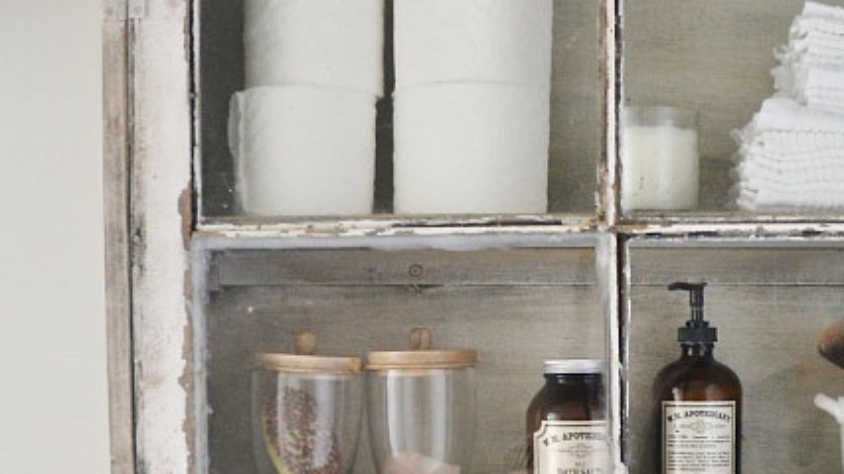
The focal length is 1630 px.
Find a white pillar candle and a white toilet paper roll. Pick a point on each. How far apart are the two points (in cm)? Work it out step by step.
White pillar candle: pixel (659, 158), depth ≈ 114.4 cm
White toilet paper roll: pixel (473, 16), depth ≈ 114.9 cm
Offset across the image ≈ 16.5 cm
Depth offset = 114.9 - 114.4 = 0.5 cm
Distance = √(offset across the image² + depth offset²) = √(16.5² + 0.5²) = 16.5 cm
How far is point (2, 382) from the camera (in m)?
1.370
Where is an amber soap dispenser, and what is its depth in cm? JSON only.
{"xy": [698, 435], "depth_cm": 117.4}
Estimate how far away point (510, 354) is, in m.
1.172
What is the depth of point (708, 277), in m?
1.168
